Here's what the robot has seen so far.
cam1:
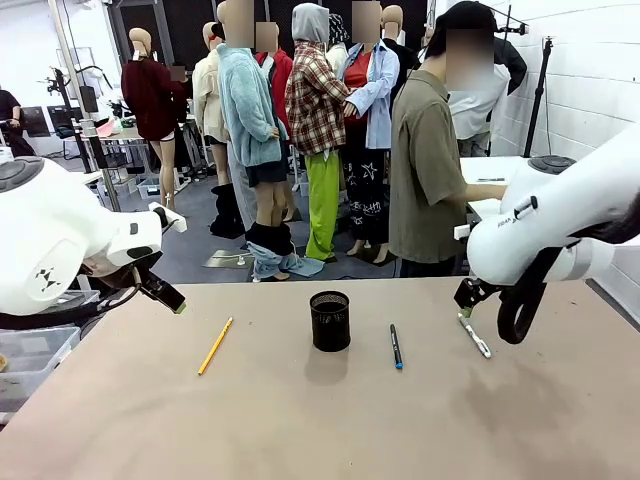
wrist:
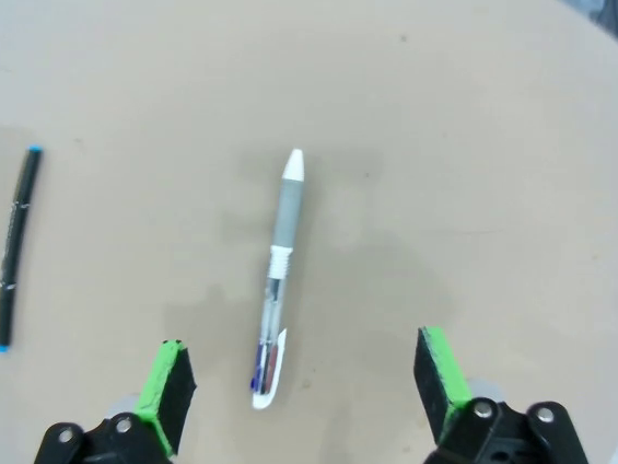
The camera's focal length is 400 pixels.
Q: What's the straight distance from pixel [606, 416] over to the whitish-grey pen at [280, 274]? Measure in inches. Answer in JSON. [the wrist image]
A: {"estimate_in": 11.8}
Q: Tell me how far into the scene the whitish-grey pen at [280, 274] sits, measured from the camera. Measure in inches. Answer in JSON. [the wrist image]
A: {"estimate_in": 8.1}
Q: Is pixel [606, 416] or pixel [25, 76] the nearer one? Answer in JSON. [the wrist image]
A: {"estimate": "pixel [25, 76]"}
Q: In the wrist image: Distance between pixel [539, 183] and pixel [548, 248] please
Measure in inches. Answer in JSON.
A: {"estimate_in": 1.7}
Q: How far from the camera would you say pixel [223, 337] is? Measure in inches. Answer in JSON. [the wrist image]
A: {"estimate_in": 8.4}
